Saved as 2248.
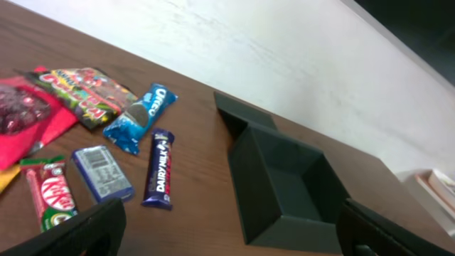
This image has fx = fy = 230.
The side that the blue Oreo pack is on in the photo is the left.
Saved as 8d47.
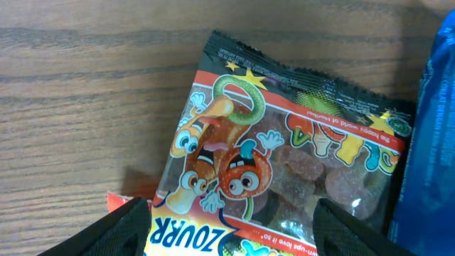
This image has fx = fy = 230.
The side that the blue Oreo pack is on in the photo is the right.
